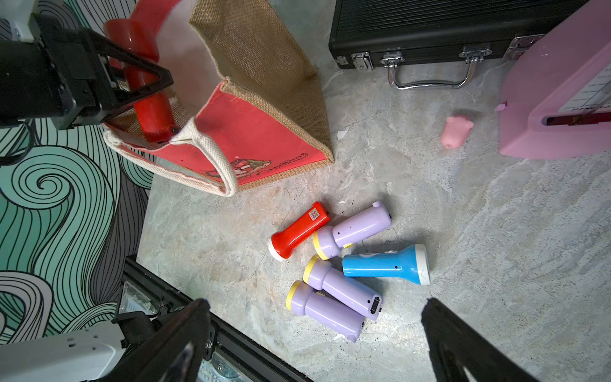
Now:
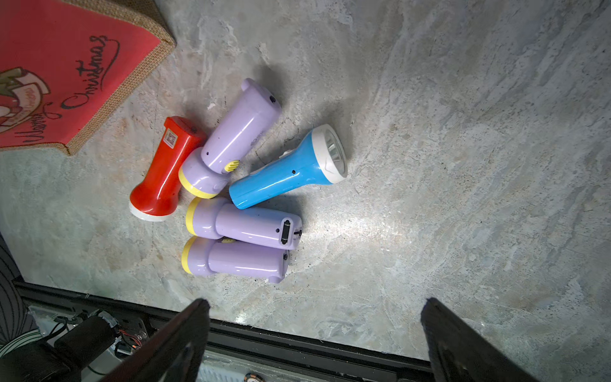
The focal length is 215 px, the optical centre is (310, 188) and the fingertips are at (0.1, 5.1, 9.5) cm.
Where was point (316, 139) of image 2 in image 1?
[419, 252]
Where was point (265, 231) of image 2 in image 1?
[358, 298]
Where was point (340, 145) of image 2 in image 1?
[428, 260]
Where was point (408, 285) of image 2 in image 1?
out of view
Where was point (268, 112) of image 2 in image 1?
[387, 223]
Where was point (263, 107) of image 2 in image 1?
[385, 219]
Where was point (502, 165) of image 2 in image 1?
[550, 319]
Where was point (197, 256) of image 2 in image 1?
[300, 297]
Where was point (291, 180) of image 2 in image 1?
[392, 271]
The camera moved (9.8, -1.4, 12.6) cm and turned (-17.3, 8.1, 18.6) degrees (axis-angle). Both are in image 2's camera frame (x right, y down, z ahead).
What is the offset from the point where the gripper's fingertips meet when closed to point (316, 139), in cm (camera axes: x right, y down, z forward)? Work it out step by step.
In image 1: (419, 252)
Lens distortion: small
With the camera's turn undone = (419, 252) rotated by (17.3, -8.1, -18.6) degrees = (385, 154)
Parallax in x = 385 − 316 = 69 px
Pixels from centre = 385 − 310 = 75 px
Depth = (focal length × move right − pixels from centre × move ahead) ÷ parallax = (215 × 9.8 − 75 × 12.6) ÷ 69 = (2107 − 945) ÷ 69 = 1162 ÷ 69 = 16.8 cm
Right of the camera ≈ 0.5 cm
Down from the camera ≈ -3.6 cm
From the fingertips = (right, down, depth) − fingertips = (0.5, -3.6, 16.8) − (0.1, 5.1, 9.5) = (0.4, -8.7, 7.3) cm
If I closed now, would that point be between the fingertips? no
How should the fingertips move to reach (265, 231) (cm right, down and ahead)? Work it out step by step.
In image 1: (358, 298)
Lens distortion: small
With the camera's turn undone = (358, 298) rotated by (17.3, -8.1, -18.6) degrees = (343, 211)
Parallax in x = 343 − 265 = 78 px
Pixels from centre = 343 − 310 = 33 px
Depth = (focal length × move right − pixels from centre × move ahead) ÷ parallax = (215 × 9.8 − 33 × 12.6) ÷ 78 = (2107 − 415.8) ÷ 78 = 1691.2 ÷ 78 = 21.7 cm
Right of the camera ≈ -4.6 cm
Down from the camera ≈ 4.0 cm
From the fingertips = (right, down, depth) − fingertips = (-4.6, 4.0, 21.7) − (0.1, 5.1, 9.5) = (-4.7, -1.1, 12.2) cm
If I closed now, would that point be between the fingertips? no
